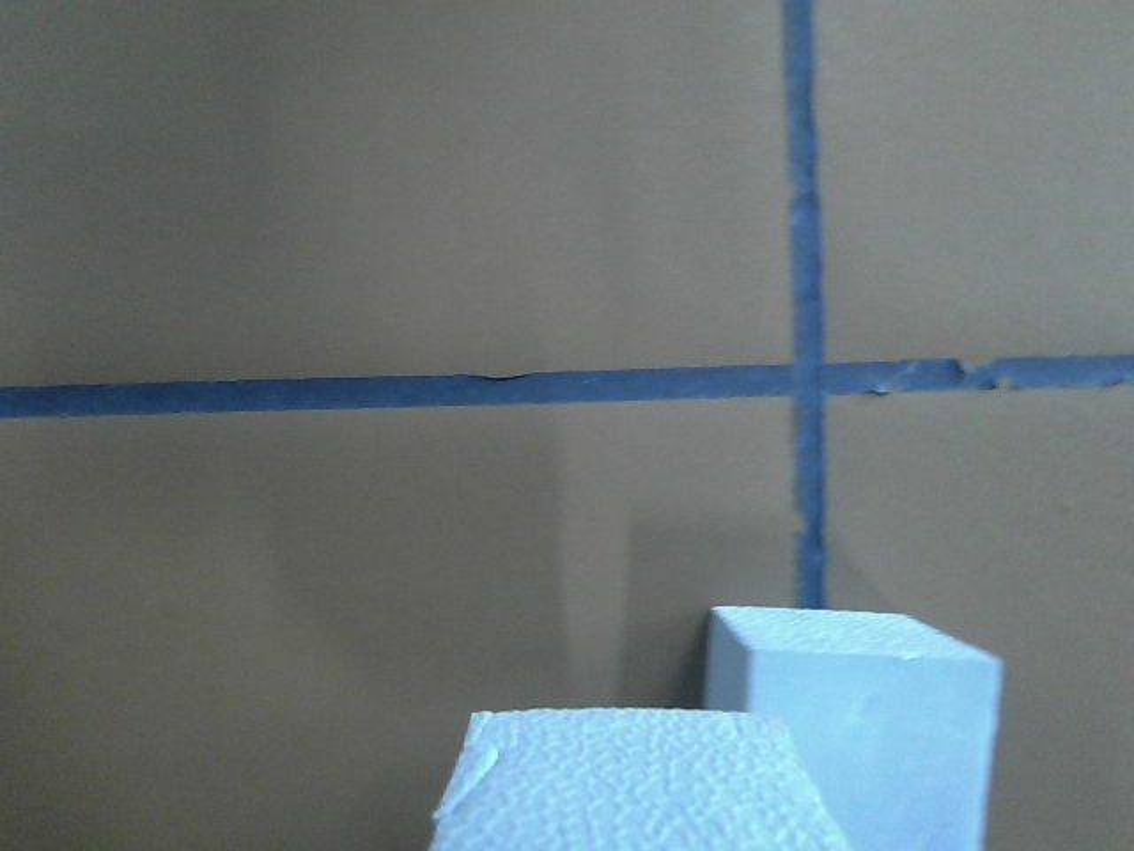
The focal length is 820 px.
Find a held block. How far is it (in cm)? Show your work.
Pixel: (629, 780)
Endpoints: (450, 780), (812, 780)
Size in the image = 812 - 450 = 362 px
Physical size ≈ 6.6 cm
Depth = focal length · physical size / size in the image = 820 · 6.6 / 362 = 15.0 cm
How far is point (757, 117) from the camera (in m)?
0.255
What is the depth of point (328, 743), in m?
0.251
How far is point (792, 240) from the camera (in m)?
0.253
